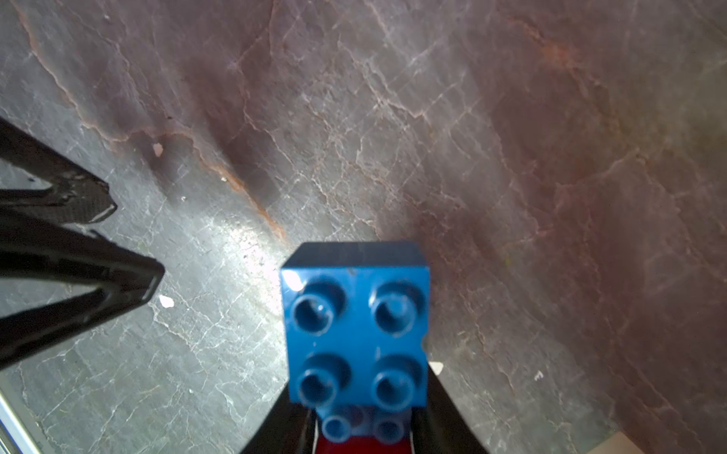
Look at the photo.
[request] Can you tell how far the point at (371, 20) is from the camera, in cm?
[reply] 12.8 cm.
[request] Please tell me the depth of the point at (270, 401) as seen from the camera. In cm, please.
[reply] 15.1 cm.
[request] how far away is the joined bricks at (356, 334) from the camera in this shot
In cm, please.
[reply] 6.0 cm.
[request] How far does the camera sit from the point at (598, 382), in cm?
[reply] 14.7 cm.
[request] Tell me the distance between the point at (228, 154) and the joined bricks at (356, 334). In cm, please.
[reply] 11.9 cm.
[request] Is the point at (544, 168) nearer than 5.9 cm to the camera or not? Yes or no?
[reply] No.
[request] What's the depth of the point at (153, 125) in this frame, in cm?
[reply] 13.5 cm.
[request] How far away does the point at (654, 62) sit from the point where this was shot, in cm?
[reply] 12.8 cm.
